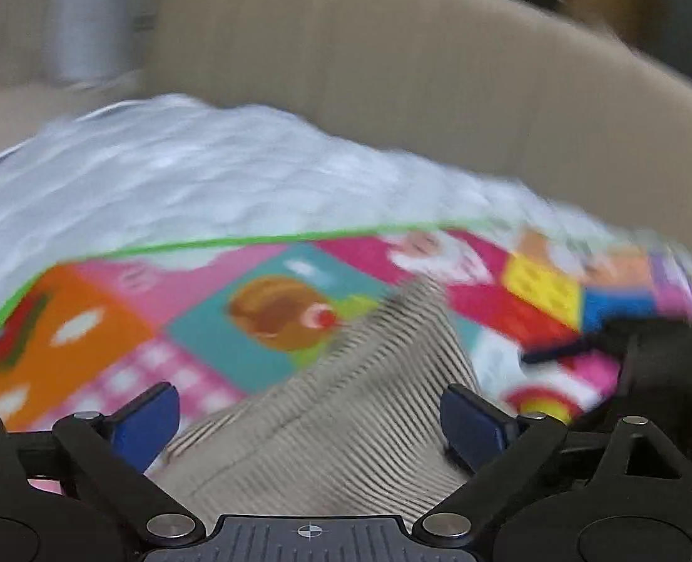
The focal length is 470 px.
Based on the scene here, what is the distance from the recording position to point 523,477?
0.07 meters

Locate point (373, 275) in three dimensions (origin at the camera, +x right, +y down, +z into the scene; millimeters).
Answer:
(25, -5, 427)

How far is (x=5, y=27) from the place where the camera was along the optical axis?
3.211ft

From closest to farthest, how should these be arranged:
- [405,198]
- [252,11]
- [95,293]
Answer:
[95,293]
[405,198]
[252,11]

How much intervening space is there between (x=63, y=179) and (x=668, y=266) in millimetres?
740

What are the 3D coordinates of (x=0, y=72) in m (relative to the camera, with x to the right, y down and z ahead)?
(-1.062, -0.655, 1.058)

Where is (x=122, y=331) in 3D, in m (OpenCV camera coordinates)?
(-0.151, 0.035, 0.293)

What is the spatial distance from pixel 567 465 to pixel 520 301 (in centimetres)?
38.8

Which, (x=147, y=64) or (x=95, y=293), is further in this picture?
(x=147, y=64)

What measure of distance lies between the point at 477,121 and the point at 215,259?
0.56 metres

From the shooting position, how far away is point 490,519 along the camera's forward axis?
2.47 inches

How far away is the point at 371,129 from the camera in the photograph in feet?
2.59

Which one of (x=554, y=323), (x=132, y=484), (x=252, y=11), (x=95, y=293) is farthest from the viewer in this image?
(x=252, y=11)

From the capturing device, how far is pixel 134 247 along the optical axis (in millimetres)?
385

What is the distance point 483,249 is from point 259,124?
417 millimetres

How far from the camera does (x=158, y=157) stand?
54.9cm

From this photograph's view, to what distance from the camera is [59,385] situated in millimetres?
244

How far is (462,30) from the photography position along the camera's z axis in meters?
0.69

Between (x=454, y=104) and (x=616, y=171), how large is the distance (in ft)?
1.07

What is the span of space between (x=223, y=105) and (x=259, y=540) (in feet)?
2.83

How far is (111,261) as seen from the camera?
13.75 inches

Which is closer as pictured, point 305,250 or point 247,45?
point 305,250

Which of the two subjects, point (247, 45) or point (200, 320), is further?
point (247, 45)
